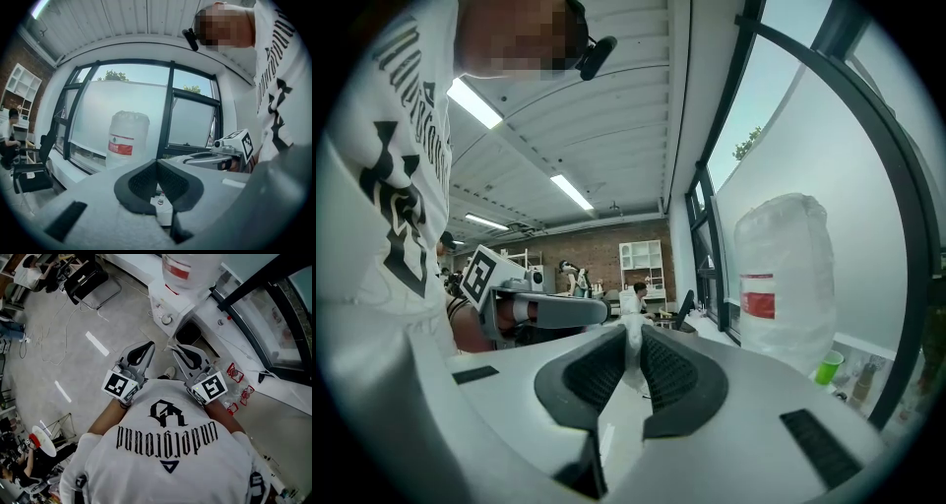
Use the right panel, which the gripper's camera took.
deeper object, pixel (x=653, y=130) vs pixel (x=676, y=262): Pixel (x=676, y=262).
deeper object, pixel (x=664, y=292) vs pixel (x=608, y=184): Pixel (x=664, y=292).
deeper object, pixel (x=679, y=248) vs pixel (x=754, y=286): Pixel (x=679, y=248).
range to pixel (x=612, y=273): 3.86 m.
